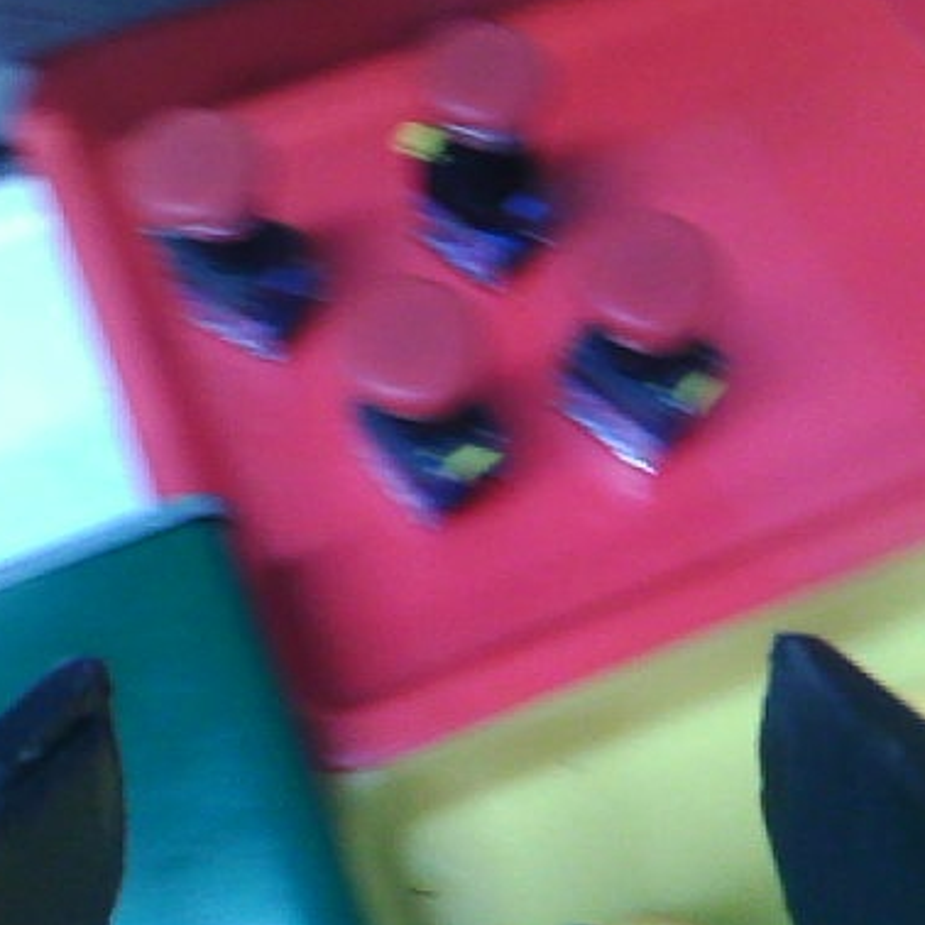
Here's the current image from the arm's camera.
1. Please work out how wide the red button at pixel [417, 338] is. Use cm. Leave out the unit.
3.5
2. what is distance of the red tray at pixel [803, 69] to the camera
Use cm. Leave out the unit.
43.2
3. Could you estimate how far the red button at pixel [417, 338] is from the camera? Use cm. Leave out the unit.
30.1
